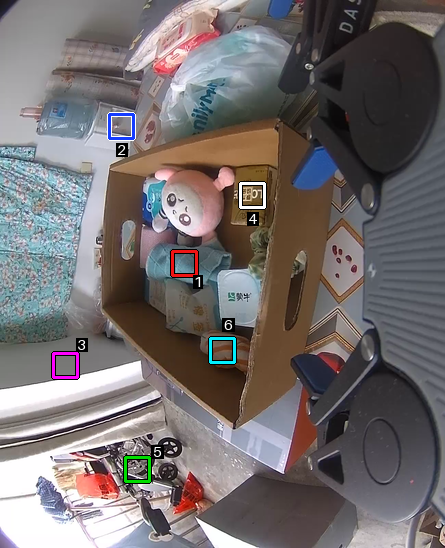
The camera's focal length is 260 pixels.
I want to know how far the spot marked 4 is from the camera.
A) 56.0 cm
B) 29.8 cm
B
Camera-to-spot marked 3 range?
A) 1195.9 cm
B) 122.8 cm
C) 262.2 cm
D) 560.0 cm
B
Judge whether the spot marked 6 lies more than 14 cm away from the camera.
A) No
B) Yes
B
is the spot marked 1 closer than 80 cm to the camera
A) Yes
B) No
A
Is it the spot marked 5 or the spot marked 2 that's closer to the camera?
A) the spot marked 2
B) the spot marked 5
B
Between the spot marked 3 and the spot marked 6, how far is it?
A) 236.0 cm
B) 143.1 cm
B
